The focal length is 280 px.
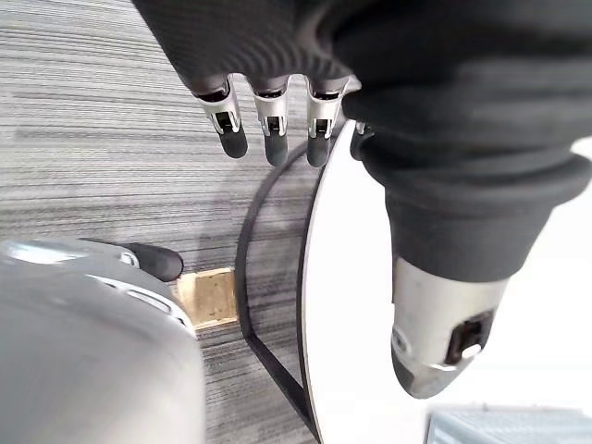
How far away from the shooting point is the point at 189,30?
3.02 inches

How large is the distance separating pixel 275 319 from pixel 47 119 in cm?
59.4

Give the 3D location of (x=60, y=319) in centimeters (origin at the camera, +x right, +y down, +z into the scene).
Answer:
(-14.5, 5.3, 16.6)

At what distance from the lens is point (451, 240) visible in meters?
0.064

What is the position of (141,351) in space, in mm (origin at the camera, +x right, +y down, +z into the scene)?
(-101, 75, 173)

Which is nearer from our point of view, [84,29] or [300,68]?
[300,68]

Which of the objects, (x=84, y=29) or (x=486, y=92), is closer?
(x=486, y=92)

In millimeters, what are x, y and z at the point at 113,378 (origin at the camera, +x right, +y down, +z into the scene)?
(-99, 77, 144)

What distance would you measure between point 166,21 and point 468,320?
111 mm

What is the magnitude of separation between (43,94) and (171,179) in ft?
0.862

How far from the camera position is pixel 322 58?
3.23 inches

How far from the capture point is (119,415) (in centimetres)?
13.2

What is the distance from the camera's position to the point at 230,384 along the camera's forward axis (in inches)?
23.68

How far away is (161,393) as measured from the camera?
0.162m

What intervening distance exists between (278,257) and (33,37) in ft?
2.087

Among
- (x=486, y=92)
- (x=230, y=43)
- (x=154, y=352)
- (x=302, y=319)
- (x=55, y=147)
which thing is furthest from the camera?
(x=55, y=147)

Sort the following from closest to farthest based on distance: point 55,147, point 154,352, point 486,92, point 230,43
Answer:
point 486,92 → point 230,43 → point 154,352 → point 55,147

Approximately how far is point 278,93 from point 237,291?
0.517 meters

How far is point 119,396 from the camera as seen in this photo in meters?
0.140

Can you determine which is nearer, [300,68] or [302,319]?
[300,68]

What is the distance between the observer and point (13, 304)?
0.163 metres

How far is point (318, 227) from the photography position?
0.959 ft

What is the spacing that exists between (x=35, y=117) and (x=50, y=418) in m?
0.621
